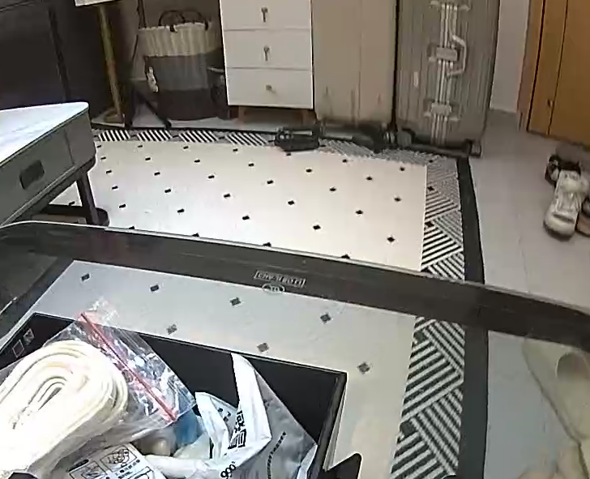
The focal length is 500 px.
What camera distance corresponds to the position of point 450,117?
1703 mm

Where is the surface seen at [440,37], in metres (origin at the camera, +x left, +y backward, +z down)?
(-0.501, -1.563, -0.707)

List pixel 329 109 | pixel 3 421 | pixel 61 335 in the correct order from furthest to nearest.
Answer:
pixel 329 109 → pixel 61 335 → pixel 3 421

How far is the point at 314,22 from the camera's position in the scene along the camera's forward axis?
5.501ft

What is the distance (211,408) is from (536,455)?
0.702 meters

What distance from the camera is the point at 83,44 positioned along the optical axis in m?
1.988

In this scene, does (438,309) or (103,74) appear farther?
(103,74)

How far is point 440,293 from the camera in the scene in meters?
0.399

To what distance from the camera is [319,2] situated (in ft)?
5.340

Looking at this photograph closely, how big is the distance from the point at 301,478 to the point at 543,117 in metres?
2.270

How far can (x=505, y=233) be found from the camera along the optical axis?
51.84 inches

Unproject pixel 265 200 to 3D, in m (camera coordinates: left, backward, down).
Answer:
(0.083, -1.424, -0.112)

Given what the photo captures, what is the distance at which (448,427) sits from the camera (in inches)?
29.84

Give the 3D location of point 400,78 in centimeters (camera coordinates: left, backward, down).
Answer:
(-38.4, -171.1, -59.2)

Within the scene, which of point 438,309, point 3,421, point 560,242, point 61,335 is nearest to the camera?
point 3,421

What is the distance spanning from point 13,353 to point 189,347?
99 mm

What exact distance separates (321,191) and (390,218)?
0.237 meters

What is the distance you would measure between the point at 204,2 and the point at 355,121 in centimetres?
83.7

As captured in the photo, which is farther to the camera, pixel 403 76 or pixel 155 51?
pixel 155 51

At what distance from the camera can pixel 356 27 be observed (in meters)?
1.648

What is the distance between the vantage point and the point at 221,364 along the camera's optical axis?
9.11 inches

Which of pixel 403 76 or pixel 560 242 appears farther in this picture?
pixel 403 76

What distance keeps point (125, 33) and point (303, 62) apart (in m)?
0.997
